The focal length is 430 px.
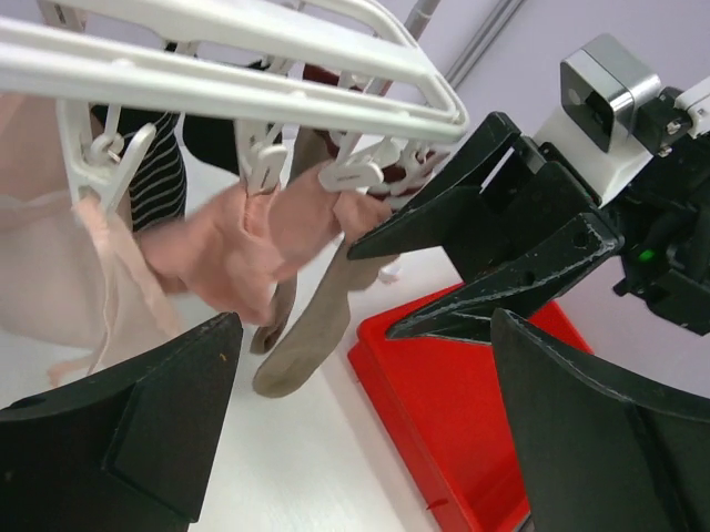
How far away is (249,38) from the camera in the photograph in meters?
0.169

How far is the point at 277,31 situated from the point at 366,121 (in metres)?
0.052

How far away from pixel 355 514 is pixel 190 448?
44.9cm

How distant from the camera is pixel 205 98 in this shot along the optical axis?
0.144 m

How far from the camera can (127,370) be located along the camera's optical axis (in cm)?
9.4

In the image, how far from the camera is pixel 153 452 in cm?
9.0

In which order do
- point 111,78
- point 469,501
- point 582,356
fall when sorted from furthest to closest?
point 469,501 → point 111,78 → point 582,356

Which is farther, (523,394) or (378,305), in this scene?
(378,305)

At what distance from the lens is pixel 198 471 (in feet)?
0.368

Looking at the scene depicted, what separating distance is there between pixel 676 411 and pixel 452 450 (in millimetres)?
580

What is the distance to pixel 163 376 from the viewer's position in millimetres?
94

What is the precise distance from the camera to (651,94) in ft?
0.622

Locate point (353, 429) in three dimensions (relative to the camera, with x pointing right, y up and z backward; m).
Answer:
(-0.009, -0.205, -0.545)

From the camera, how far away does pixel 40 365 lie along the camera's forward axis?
423 millimetres

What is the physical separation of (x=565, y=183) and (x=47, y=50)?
0.726ft

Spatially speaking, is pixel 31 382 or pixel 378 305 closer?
pixel 31 382

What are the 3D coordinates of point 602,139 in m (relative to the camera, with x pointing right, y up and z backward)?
(0.121, 0.064, -0.214)
